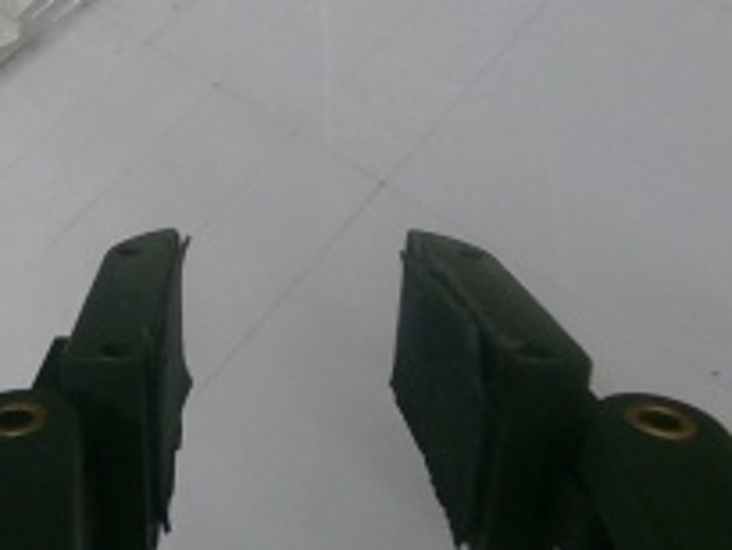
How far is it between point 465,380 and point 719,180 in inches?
5.85

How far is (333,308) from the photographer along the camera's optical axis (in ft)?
0.632

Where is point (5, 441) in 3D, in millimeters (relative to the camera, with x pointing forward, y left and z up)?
(65, 32, -15)

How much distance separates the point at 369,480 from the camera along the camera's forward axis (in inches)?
6.82

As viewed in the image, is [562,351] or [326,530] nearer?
[562,351]

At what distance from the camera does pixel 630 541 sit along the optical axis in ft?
0.212

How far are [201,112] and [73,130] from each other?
0.128ft

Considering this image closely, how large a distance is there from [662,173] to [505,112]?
0.138 ft

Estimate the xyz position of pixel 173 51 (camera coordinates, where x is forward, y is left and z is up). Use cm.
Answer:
(23.4, 6.0, 6.9)

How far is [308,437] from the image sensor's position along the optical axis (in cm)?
17.8

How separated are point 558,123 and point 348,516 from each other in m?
0.118

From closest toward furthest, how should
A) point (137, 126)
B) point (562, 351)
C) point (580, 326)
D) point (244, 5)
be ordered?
point (562, 351) → point (580, 326) → point (137, 126) → point (244, 5)

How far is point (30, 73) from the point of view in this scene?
231 millimetres

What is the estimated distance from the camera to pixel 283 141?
0.217 meters

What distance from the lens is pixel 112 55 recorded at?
23.4 centimetres

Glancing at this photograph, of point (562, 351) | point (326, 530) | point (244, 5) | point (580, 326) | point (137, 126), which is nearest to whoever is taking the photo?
point (562, 351)

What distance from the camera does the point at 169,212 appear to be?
0.207 m

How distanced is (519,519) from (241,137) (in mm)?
158

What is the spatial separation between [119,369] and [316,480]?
10.7cm

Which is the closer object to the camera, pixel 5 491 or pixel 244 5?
pixel 5 491

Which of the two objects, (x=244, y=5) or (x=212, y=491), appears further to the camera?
(x=244, y=5)

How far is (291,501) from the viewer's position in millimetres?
171

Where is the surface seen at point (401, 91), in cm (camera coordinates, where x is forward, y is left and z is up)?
(22.4, -0.9, 5.2)
